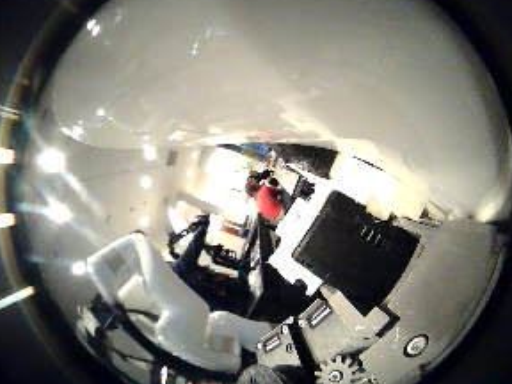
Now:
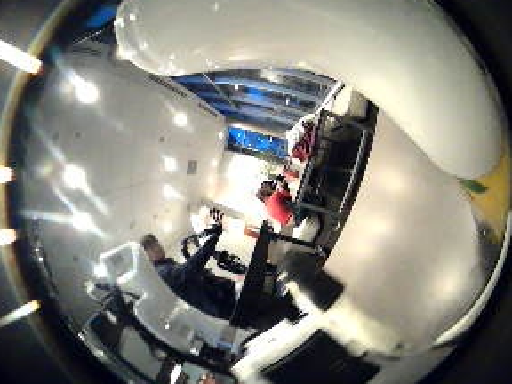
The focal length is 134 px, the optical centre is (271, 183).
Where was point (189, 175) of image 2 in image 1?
[168, 166]
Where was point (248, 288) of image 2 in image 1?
[269, 280]
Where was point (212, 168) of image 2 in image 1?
[192, 160]
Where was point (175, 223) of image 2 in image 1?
[151, 217]
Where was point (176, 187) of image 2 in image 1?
[155, 179]
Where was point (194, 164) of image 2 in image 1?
[174, 155]
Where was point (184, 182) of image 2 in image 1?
[162, 173]
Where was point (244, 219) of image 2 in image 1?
[223, 215]
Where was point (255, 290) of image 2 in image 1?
[276, 281]
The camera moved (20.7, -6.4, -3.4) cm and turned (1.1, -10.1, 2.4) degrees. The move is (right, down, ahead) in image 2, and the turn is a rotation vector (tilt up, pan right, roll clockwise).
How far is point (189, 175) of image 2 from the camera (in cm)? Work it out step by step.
Match in image 1: (168, 166)
Lens distortion: too large to triangulate
Depth ≈ 431.7 cm
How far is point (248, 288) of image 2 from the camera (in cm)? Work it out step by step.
Match in image 1: (269, 280)
Lens distortion: too large to triangulate
Depth ≈ 52.6 cm
